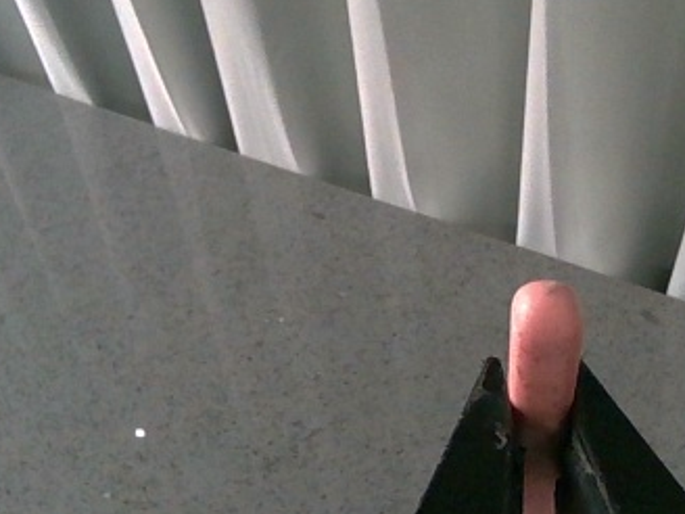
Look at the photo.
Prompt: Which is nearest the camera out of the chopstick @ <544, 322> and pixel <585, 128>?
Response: The nearer one is the chopstick @ <544, 322>.

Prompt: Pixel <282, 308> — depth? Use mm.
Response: That's 611 mm.

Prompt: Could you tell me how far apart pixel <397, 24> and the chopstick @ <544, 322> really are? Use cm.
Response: Roughly 50.2 cm in a straight line.

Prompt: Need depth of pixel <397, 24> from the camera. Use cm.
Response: 55.7 cm from the camera.

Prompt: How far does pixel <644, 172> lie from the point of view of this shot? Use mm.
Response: Pixel <644, 172> sits about 535 mm away.

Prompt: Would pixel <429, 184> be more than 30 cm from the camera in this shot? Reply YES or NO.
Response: YES

